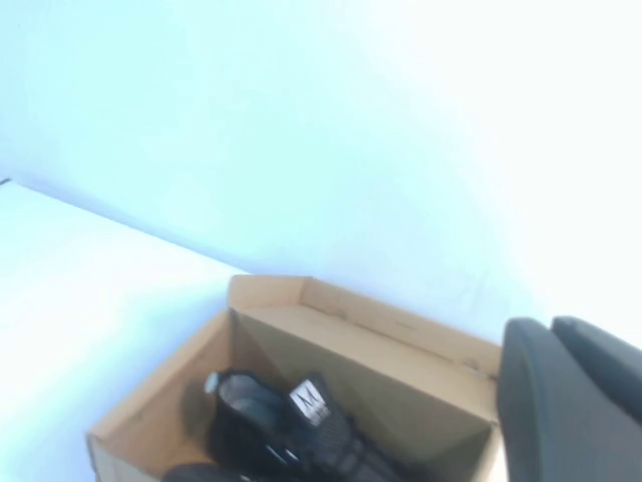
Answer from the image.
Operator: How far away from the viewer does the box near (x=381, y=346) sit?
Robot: approx. 721 millimetres
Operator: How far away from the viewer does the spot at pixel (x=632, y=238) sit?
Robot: approx. 635 millimetres
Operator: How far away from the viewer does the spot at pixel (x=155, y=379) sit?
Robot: approx. 595 millimetres
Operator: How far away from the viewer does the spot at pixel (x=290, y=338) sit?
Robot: approx. 656 millimetres
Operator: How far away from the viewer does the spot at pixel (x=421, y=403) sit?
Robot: approx. 606 millimetres
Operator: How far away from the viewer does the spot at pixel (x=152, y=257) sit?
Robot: approx. 970 millimetres
